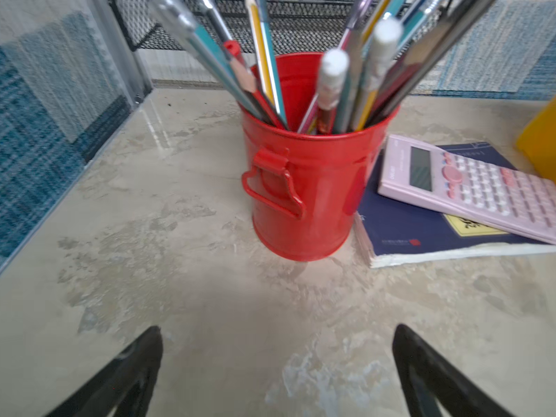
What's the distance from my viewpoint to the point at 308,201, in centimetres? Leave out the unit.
13.6
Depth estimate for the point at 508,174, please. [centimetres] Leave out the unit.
21.7
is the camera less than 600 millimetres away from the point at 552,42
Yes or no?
yes
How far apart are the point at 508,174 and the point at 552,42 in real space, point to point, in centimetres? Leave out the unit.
28.9
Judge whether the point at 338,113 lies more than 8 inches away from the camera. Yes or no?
no
